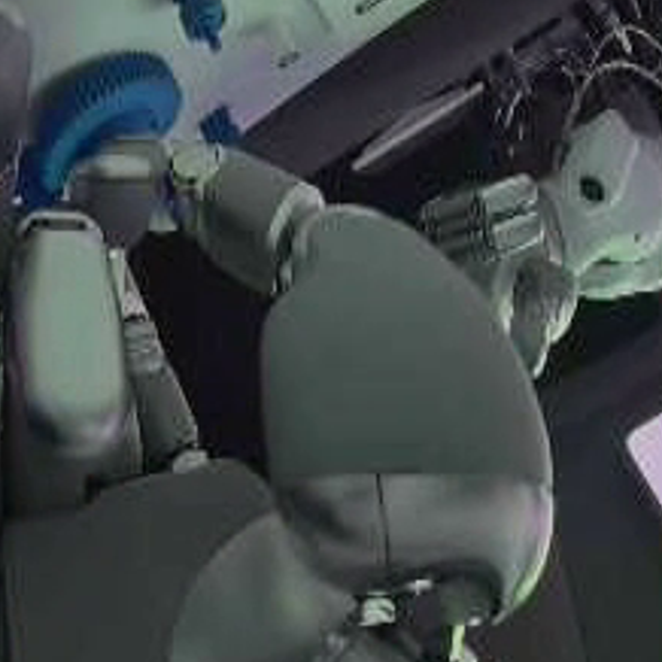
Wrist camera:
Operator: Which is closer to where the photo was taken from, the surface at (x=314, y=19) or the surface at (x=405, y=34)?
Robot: surface at (x=314, y=19)
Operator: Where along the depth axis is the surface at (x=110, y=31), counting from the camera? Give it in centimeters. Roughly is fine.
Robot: 10
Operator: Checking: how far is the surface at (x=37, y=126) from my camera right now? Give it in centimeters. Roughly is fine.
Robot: 11
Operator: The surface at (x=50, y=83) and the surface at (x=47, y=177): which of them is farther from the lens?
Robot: surface at (x=47, y=177)
